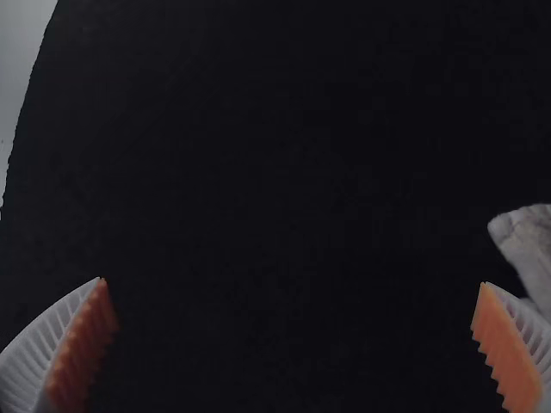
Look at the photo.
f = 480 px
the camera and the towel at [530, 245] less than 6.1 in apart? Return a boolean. False
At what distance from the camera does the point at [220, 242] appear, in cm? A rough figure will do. 22 cm
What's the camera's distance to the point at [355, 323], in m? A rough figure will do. 0.20 m
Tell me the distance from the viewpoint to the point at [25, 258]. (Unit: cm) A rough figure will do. 22 cm
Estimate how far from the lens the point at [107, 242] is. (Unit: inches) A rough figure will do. 9 in
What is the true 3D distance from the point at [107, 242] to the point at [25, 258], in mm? 53 mm
